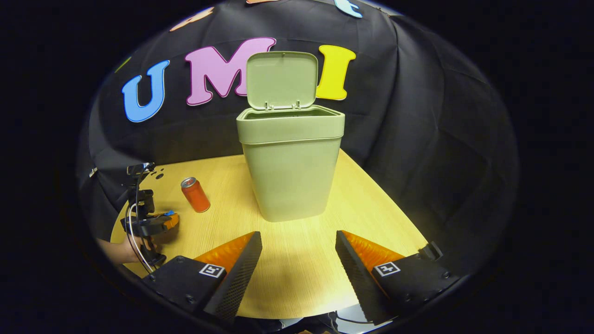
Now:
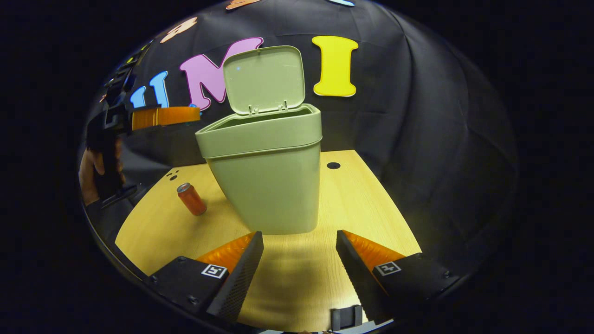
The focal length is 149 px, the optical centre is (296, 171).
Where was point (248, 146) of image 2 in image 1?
[295, 135]
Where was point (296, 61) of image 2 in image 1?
[312, 67]
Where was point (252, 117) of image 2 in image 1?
[268, 112]
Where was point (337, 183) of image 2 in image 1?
hidden
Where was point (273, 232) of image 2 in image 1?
[289, 217]
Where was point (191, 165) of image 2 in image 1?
[176, 163]
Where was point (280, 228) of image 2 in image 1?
[297, 211]
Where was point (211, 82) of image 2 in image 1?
[217, 75]
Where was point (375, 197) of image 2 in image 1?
[364, 184]
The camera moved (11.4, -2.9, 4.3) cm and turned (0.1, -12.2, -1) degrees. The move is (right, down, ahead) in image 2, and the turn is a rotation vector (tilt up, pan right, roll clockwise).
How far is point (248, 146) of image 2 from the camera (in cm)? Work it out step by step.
In image 1: (295, 135)
Lens distortion: too large to triangulate
Depth ≈ 19.3 cm
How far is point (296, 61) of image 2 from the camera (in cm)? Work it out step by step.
In image 1: (312, 67)
Lens distortion: too large to triangulate
Depth ≈ 25.7 cm
